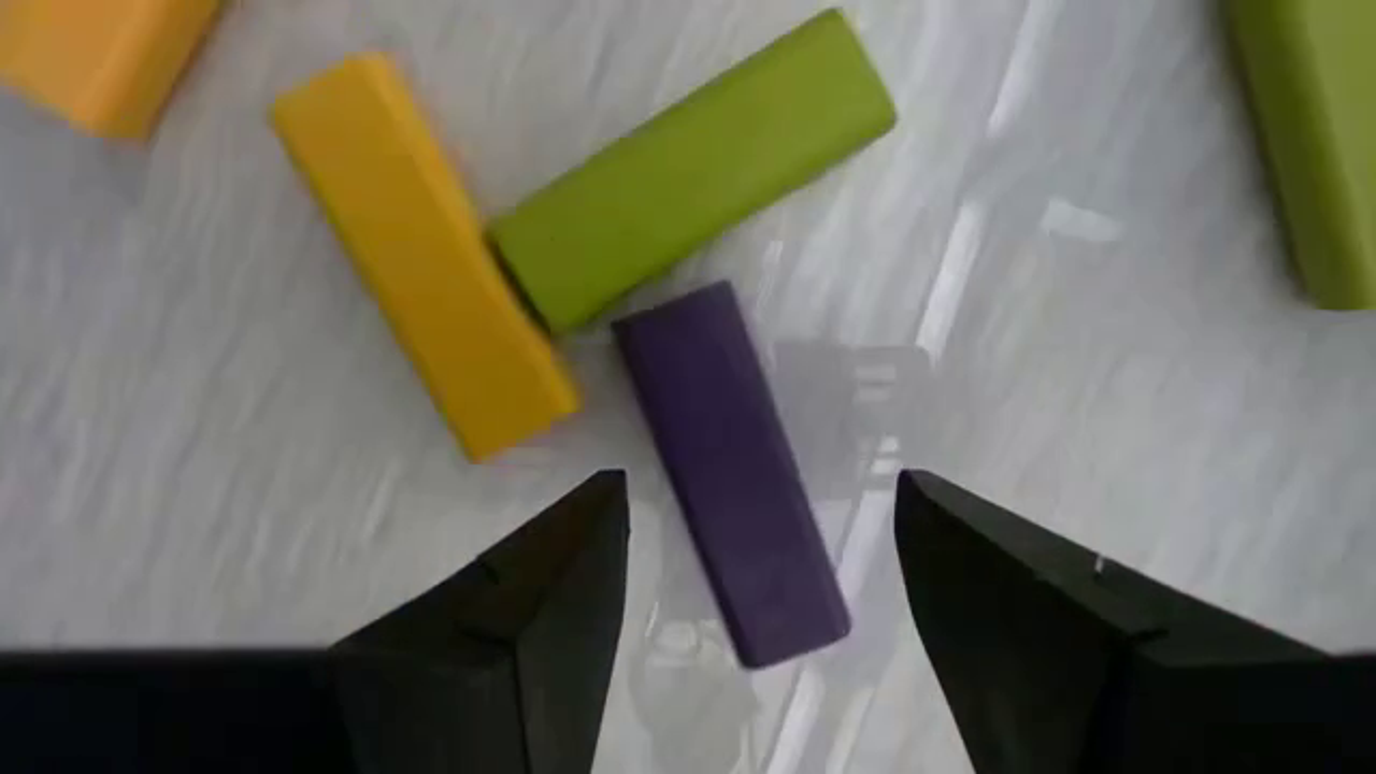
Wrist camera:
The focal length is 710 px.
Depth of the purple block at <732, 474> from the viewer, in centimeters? Roughly 13.6 centimeters.
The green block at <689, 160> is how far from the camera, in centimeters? Roughly 12.8 centimeters.
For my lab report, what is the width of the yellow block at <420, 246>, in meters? Roughly 0.023 meters.
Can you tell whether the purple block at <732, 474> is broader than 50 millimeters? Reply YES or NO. NO.
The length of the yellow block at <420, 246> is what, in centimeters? Roughly 7.5 centimeters.
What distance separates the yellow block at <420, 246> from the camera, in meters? Roughly 0.129 meters.
